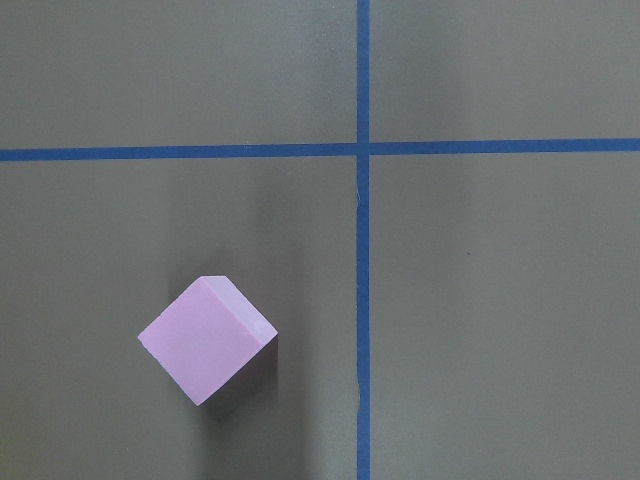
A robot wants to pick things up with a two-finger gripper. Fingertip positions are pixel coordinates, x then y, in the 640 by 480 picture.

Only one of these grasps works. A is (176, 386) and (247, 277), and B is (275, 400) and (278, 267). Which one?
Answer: A

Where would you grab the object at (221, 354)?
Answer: [[153, 313], [273, 357]]

